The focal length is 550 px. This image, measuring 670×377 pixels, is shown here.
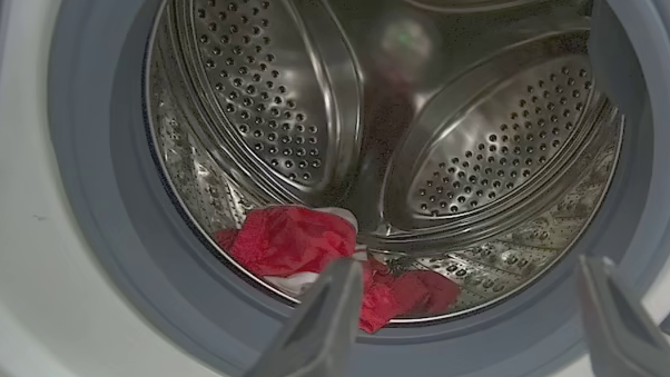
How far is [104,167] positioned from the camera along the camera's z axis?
0.320 metres

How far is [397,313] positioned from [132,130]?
0.233 m

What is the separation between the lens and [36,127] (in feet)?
1.034

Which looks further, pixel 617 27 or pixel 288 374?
pixel 617 27

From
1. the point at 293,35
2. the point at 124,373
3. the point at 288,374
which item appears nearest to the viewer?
the point at 288,374

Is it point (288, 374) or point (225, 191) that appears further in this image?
point (225, 191)

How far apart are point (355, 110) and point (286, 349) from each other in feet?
1.978

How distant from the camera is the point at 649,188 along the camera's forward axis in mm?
275

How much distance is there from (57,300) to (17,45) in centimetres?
14.8

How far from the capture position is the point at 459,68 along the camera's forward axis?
0.639 meters

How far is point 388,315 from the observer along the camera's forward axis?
1.463 ft

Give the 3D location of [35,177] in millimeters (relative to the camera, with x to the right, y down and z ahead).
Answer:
(-151, -4, 328)

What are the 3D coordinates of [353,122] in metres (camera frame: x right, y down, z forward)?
(0.023, -0.078, 0.687)

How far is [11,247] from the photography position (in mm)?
348

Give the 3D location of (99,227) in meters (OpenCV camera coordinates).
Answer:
(-0.123, 0.022, 0.333)

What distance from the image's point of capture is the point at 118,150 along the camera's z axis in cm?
33.3

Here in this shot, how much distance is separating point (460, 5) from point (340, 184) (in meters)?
0.264

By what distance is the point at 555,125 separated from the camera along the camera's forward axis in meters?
0.651

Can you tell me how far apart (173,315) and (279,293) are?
0.106 m

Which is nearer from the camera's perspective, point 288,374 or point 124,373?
point 288,374

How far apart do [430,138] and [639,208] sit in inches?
15.95

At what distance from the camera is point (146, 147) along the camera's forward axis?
39.0cm

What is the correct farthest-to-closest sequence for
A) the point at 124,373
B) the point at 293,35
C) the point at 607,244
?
1. the point at 293,35
2. the point at 124,373
3. the point at 607,244
